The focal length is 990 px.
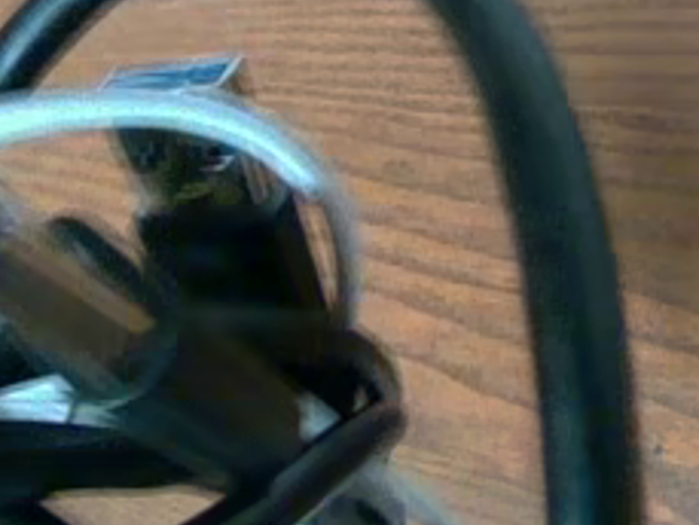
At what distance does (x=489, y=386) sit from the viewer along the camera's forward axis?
260 mm

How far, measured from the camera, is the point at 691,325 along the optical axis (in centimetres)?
22.5

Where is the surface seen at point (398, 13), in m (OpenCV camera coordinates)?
(0.015, -0.074, 0.308)

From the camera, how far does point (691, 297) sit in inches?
8.91

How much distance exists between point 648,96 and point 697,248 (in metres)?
0.041

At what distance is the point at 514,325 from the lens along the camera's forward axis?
10.17 inches

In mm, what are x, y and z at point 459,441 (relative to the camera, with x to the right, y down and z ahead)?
(30, 48, 263)

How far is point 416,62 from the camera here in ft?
0.983

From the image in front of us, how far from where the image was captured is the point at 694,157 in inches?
9.16

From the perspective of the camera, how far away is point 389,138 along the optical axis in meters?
0.302

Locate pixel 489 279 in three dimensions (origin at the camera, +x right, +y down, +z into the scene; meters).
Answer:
(0.038, 0.005, 0.267)

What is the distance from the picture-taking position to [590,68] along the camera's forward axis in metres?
0.257

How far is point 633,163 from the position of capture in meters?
0.243
